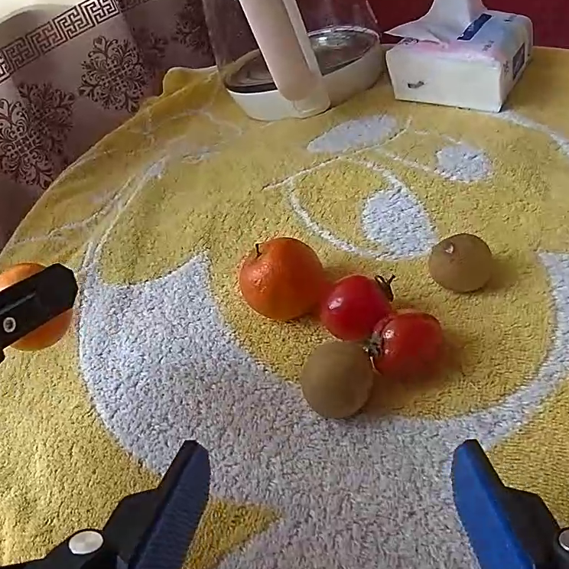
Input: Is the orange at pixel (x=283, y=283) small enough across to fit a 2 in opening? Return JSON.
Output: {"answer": true}
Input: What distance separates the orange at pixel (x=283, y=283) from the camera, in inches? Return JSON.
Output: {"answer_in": 7.9}
